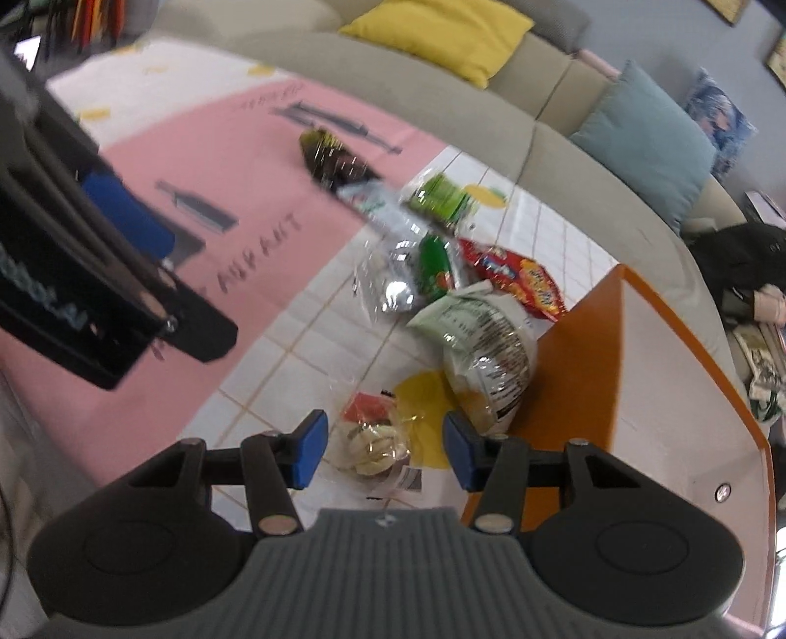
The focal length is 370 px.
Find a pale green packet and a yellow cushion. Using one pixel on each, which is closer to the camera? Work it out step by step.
Pale green packet: pixel (484, 329), depth: about 21.9 cm
Yellow cushion: pixel (470, 38), depth: about 74.8 cm
Depths: 21.9 < 74.8
Closer to the camera: pale green packet
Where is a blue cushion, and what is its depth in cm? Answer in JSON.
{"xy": [639, 134], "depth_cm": 77.0}
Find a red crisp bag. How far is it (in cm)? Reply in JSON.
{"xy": [519, 275], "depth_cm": 32.4}
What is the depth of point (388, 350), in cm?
25.6
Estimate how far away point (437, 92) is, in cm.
64.7
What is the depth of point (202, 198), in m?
0.277
